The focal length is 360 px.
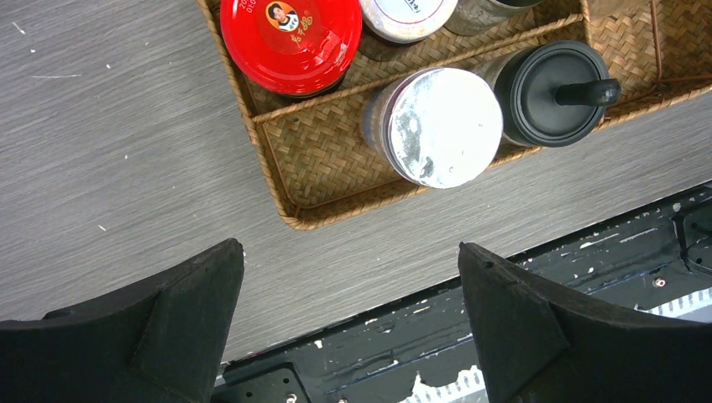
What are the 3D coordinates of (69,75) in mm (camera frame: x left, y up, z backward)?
(230, 103, -288)

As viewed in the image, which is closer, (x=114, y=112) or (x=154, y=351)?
(x=154, y=351)

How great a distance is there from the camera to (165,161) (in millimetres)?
310

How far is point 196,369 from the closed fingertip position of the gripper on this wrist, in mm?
70

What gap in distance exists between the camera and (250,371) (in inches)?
14.35

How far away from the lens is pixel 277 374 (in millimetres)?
363

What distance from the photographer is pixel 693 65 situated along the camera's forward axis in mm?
291

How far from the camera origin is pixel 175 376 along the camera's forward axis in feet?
0.306

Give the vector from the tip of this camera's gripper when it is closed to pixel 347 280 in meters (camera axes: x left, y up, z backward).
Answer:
(0.006, -0.056, -0.200)

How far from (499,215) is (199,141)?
280 mm

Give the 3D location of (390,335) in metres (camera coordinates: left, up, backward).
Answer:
(-0.035, -0.133, -0.366)

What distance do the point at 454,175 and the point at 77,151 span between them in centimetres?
31.1

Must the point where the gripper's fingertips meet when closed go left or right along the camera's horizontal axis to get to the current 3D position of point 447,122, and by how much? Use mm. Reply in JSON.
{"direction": "right", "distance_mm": 45}

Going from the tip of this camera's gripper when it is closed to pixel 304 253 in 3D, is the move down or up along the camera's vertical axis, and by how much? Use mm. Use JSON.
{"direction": "down", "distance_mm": 29}

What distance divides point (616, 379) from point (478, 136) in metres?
0.127

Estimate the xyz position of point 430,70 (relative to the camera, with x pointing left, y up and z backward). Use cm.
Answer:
(-3.4, 6.0, -16.4)

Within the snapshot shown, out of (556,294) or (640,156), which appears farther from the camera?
(640,156)

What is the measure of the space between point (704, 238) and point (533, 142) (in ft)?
0.938

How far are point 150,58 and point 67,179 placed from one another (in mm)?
127

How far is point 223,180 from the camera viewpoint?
31.8cm

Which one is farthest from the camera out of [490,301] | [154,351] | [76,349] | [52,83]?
[52,83]

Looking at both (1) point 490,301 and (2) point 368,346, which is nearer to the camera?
(1) point 490,301

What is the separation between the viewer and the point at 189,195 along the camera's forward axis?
1.045ft

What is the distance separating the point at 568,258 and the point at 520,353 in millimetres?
317

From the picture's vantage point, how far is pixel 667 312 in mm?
381

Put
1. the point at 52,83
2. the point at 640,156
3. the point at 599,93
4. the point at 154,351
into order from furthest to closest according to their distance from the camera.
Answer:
the point at 640,156, the point at 52,83, the point at 599,93, the point at 154,351

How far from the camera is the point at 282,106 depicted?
0.303 m
